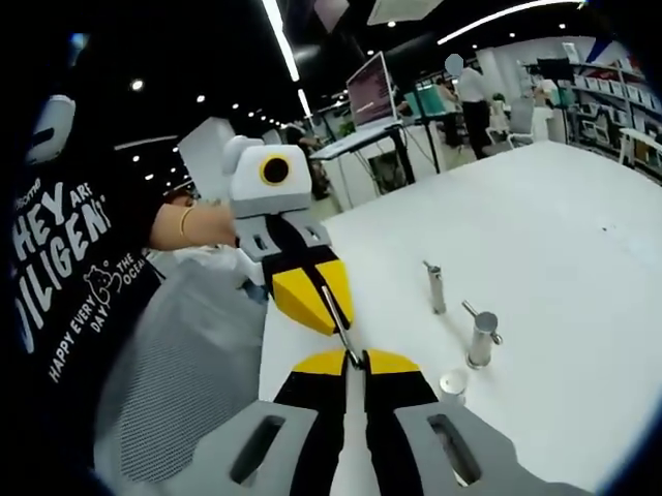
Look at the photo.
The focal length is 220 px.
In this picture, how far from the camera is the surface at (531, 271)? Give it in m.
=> 0.20 m.
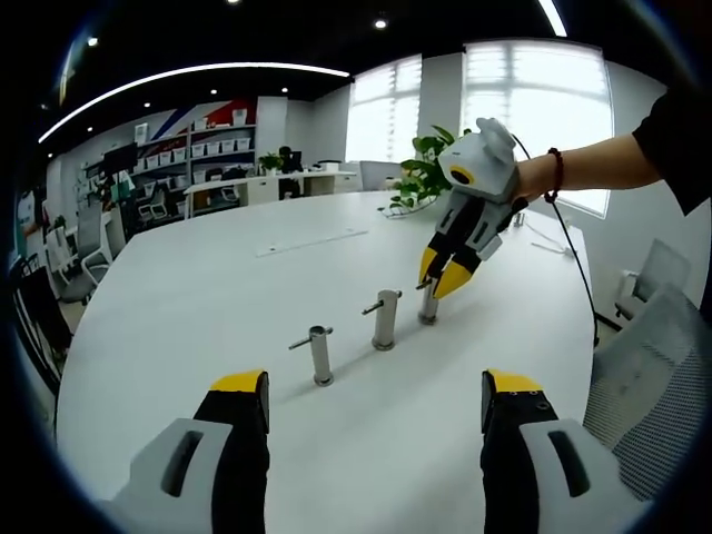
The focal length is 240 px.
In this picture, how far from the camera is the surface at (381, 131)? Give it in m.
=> 3.44 m.
